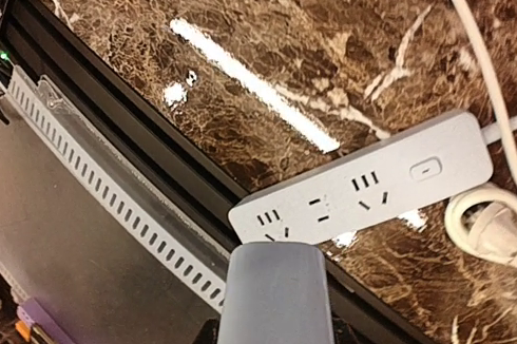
Would it be false to say the plug is to the left of the strip from the camera's view?
yes

To stop the strip from being pushed sideways into the plug, which side of the strip should a stopper go on, left or right, as the camera sees it?
right

